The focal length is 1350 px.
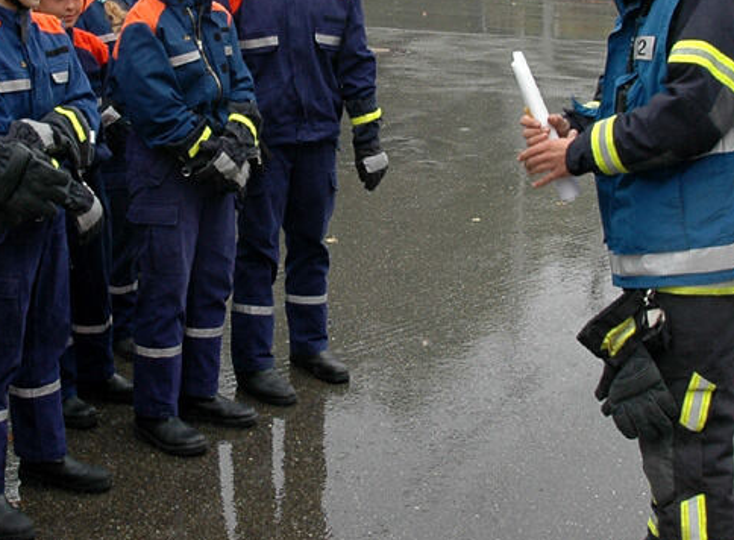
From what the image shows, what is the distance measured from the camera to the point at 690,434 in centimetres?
361

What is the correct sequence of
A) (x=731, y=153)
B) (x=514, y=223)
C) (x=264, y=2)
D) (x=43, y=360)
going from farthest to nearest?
(x=514, y=223) > (x=264, y=2) > (x=43, y=360) > (x=731, y=153)

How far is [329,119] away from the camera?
545 cm

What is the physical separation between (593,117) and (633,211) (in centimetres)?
48

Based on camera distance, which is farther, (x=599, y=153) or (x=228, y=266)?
(x=228, y=266)

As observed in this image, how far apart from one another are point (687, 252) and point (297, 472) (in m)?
1.77

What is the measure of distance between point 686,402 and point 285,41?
2460 mm

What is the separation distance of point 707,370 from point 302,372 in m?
2.43

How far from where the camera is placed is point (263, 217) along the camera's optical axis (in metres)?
5.42

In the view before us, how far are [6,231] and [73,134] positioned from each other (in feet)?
1.29

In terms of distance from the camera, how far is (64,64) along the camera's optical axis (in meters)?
4.35

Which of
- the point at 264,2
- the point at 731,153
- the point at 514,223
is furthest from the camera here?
the point at 514,223

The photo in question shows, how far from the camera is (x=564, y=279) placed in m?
7.20

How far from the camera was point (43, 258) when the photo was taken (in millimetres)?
4256

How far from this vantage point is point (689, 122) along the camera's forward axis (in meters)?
3.40

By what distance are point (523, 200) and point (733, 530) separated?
5.35 metres

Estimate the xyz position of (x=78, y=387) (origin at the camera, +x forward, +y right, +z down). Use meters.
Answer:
(5.39, -1.16, 0.47)

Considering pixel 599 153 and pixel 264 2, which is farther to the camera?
pixel 264 2

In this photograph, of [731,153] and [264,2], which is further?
[264,2]

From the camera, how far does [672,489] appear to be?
3640 millimetres

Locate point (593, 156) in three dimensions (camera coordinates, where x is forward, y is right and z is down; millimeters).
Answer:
(3564, 585, -295)

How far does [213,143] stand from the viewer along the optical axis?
15.5 ft

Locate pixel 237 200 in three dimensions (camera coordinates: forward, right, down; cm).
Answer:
(510, -49, -26)
